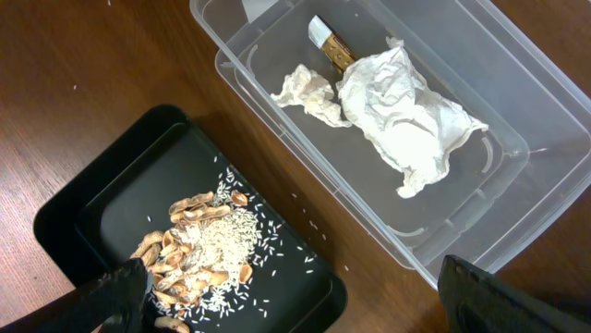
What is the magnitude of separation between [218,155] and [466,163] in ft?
0.89

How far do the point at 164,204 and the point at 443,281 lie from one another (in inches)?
11.81

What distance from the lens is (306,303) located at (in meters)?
0.31

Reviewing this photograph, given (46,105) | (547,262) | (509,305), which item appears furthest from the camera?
(46,105)

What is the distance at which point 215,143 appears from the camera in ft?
1.10

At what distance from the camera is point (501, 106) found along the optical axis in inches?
12.22

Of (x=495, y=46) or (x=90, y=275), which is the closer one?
(x=495, y=46)

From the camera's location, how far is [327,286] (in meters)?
0.32

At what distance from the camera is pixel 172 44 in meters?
0.35

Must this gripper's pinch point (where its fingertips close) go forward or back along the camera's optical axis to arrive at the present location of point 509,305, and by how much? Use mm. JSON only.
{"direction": "back", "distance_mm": 30}

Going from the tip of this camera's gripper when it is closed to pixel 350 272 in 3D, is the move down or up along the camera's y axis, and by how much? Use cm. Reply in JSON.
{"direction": "down", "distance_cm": 7.7}

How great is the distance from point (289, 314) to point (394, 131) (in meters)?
0.21

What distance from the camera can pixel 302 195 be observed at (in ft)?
1.07

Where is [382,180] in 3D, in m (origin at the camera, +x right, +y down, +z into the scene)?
(0.093, 0.014, 0.324)

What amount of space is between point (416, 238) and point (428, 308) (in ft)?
0.24

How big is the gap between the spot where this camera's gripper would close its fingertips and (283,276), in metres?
0.24

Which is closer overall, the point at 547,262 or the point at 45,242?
the point at 45,242

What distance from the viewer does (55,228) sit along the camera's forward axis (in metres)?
0.31

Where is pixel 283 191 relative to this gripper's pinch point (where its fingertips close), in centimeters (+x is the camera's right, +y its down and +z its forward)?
(-1.3, -0.7, 23.3)

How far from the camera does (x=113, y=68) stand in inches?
13.70

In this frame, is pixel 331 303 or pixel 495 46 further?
pixel 331 303

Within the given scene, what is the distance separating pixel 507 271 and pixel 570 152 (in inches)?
5.48

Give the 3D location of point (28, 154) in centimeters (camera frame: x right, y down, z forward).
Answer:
(-30.6, -1.5, 33.8)

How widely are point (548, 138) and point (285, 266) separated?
0.941 ft

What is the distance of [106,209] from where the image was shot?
327mm

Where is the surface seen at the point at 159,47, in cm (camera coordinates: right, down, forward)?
(-16.1, -14.1, 35.0)

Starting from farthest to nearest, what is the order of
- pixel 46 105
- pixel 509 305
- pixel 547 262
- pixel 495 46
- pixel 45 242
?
pixel 46 105 > pixel 547 262 > pixel 45 242 > pixel 495 46 > pixel 509 305
